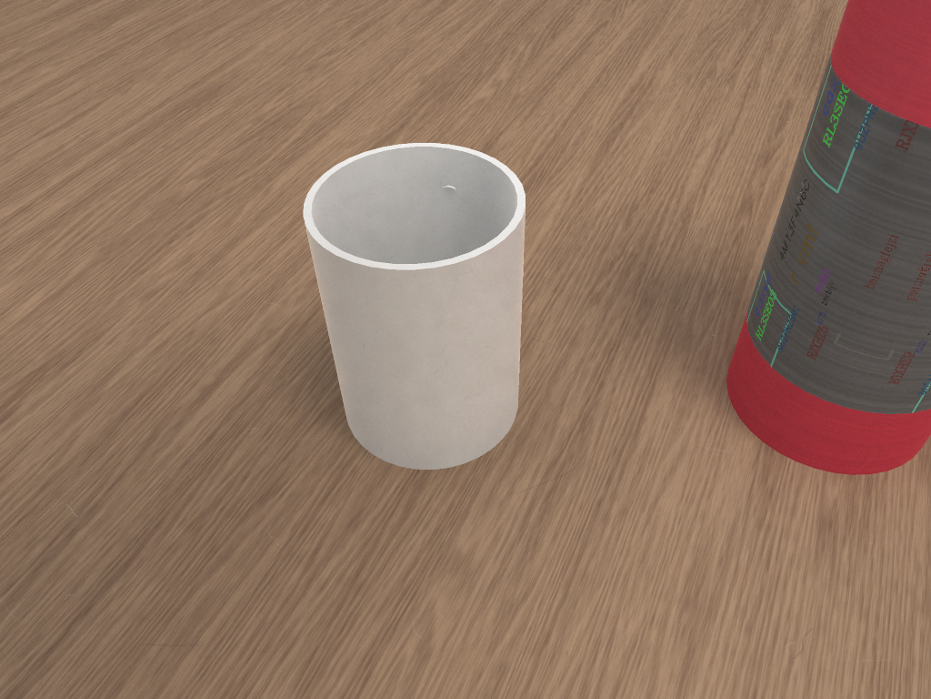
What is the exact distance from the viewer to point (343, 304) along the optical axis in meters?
0.269

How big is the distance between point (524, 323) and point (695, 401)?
0.094 m

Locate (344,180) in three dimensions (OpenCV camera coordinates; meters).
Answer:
(-0.048, -0.067, 0.296)

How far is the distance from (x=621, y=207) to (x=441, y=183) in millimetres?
182

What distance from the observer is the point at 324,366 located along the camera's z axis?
14.56 inches

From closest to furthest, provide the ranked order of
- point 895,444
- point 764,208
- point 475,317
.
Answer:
point 475,317, point 895,444, point 764,208

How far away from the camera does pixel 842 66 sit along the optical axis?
0.236 m

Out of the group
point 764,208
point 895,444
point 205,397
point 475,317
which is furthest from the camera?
point 764,208

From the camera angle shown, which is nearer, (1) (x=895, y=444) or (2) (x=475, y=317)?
(2) (x=475, y=317)

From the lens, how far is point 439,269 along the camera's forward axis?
0.247 m

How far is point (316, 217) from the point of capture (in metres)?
0.282

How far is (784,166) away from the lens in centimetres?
48.7

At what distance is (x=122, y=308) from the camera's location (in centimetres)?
40.5

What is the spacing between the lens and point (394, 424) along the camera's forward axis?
1.002ft

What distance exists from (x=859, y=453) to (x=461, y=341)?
173 mm

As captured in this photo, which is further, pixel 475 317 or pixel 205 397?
pixel 205 397

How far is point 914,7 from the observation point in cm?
20.5

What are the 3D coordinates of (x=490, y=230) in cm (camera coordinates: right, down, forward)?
(1.1, -5.0, 31.5)

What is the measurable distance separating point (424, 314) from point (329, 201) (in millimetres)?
68

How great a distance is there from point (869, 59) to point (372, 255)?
199 millimetres

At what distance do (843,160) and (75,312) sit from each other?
0.372m

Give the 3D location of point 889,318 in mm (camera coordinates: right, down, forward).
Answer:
(146, -11, 258)
